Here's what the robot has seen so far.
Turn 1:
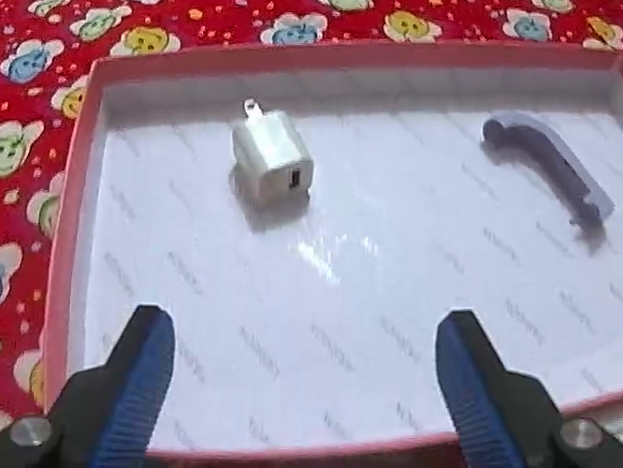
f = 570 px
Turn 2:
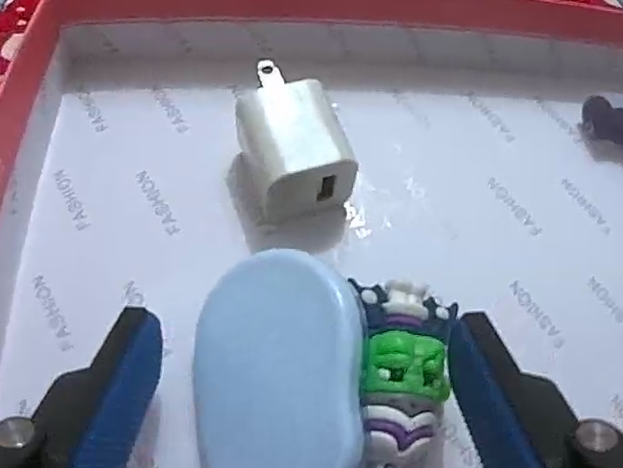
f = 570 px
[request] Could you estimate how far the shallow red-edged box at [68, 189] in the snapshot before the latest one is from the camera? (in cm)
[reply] Maybe 21 cm.
